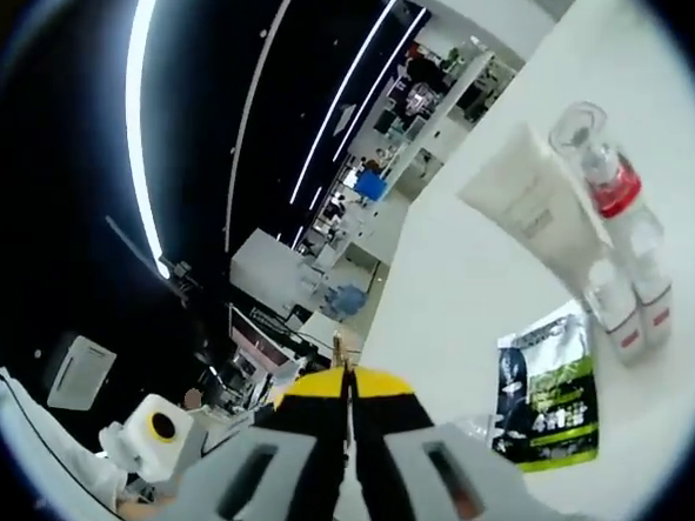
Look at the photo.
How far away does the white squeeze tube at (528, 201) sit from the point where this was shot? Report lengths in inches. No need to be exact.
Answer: Approx. 4 inches.
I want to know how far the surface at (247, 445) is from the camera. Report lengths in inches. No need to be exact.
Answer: Approx. 2 inches.
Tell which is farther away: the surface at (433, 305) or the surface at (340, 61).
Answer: The surface at (340, 61).
